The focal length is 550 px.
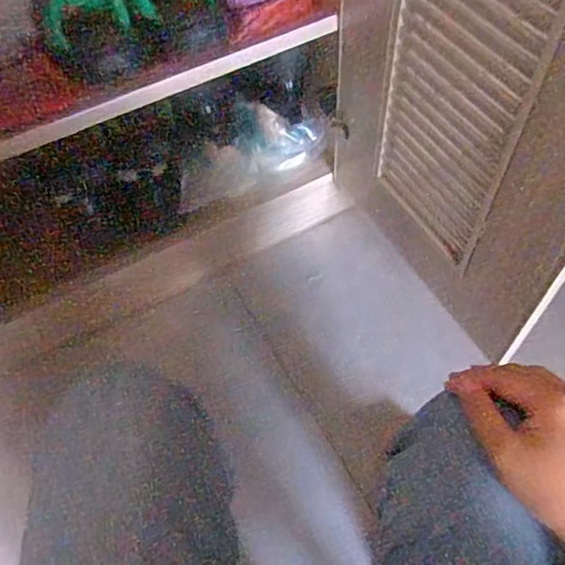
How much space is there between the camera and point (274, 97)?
837 millimetres

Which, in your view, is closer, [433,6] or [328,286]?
[433,6]

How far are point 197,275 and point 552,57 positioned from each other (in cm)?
61.4

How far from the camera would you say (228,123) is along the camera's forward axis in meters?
0.845

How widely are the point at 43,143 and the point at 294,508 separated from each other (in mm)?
620

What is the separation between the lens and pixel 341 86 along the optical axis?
0.755 m

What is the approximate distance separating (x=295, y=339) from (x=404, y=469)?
1.692 feet

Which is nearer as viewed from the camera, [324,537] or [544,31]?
[544,31]

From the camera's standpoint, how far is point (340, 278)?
90.6cm

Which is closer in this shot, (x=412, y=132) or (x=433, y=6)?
(x=433, y=6)

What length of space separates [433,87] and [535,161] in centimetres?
15.5

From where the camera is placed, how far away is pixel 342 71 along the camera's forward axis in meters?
0.735

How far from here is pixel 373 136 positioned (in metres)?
0.756

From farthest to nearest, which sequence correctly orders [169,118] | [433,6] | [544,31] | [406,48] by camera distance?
[169,118] → [406,48] → [433,6] → [544,31]

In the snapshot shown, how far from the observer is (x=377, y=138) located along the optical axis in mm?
745

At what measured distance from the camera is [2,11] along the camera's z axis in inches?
29.53

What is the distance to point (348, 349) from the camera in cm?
85.9

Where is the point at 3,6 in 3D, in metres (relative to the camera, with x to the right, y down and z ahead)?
(-0.376, -0.372, 0.748)

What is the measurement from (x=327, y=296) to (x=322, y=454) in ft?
0.823

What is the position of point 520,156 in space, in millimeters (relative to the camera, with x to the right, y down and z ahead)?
(224, -119, 513)

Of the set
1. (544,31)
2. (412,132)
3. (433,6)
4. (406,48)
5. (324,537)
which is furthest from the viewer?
(324,537)

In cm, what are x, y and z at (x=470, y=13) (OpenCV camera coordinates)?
(17.1, -24.3, 49.6)

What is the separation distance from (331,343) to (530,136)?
1.540 ft
